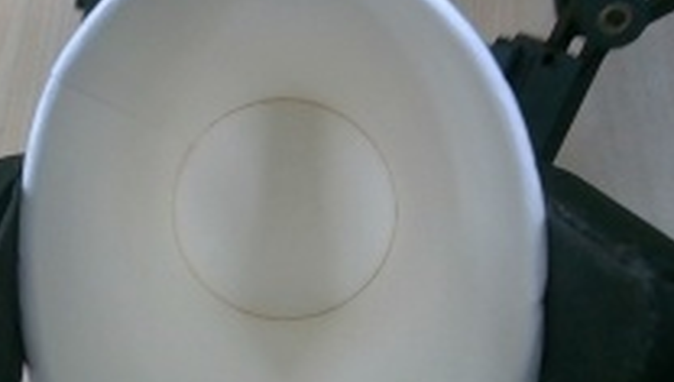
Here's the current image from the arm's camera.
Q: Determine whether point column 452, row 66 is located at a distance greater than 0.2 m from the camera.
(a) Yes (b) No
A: b
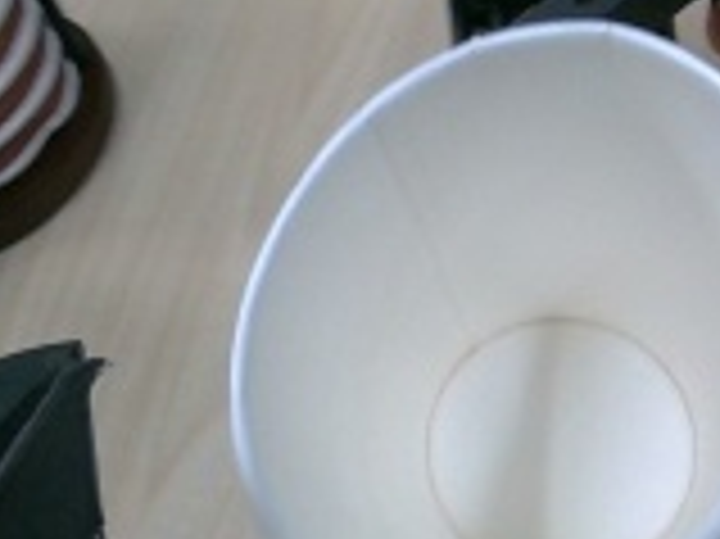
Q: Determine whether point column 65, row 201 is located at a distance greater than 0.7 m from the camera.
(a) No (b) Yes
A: a
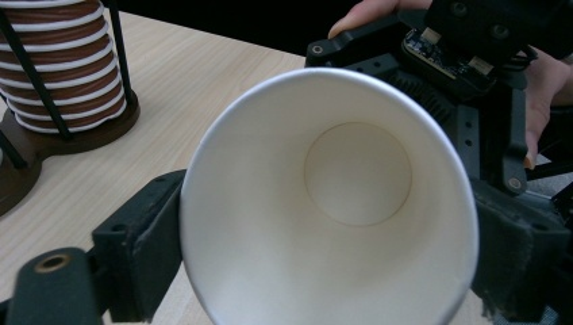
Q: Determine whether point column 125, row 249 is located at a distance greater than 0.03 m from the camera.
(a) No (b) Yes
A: b
